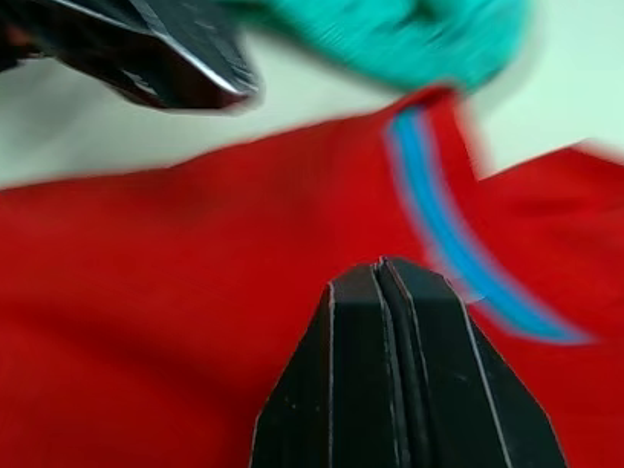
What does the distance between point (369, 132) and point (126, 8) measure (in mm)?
85

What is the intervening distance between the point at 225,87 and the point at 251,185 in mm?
52

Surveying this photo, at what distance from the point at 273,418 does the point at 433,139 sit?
0.461ft

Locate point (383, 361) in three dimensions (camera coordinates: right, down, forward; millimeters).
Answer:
(8, 14, 67)

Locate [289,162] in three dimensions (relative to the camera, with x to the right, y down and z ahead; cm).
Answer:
(-0.6, -2.1, 17.4)

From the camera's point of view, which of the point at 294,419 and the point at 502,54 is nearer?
the point at 294,419

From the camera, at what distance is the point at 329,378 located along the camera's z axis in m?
0.066

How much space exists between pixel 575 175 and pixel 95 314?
151 mm

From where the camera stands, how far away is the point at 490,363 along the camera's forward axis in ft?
0.224

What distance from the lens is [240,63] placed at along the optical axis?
121 mm

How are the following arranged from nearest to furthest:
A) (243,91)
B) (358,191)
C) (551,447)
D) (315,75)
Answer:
(551,447)
(243,91)
(358,191)
(315,75)

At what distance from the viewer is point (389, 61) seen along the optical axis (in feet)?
0.809

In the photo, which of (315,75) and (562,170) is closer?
(562,170)

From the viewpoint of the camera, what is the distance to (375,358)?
6.7 cm

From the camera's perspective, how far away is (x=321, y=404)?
0.063 meters

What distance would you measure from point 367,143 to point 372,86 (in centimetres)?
8.1

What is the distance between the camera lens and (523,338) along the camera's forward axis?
0.147 m

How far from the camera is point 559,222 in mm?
177

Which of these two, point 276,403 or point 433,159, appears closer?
point 276,403

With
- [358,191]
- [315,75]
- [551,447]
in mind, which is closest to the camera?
[551,447]

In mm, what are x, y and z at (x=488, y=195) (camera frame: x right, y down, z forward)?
(55, -12, 184)

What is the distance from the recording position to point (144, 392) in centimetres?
12.0

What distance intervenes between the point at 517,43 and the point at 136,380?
233 mm
